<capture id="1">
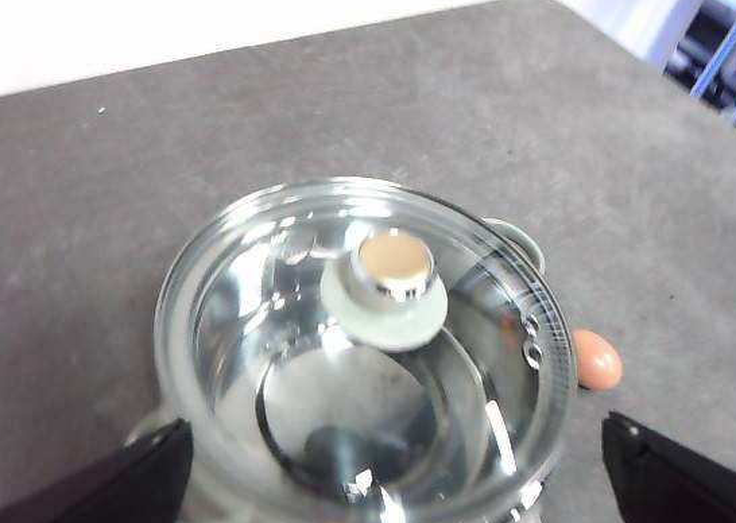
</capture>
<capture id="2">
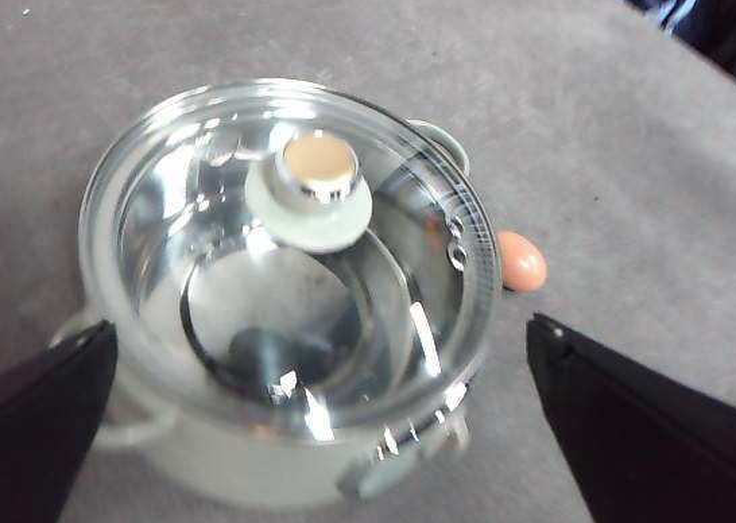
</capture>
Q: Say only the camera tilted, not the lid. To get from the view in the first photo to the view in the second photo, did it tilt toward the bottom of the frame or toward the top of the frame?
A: toward the bottom of the frame
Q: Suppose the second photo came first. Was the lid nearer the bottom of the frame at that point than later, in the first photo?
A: no
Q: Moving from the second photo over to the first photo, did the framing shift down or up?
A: up
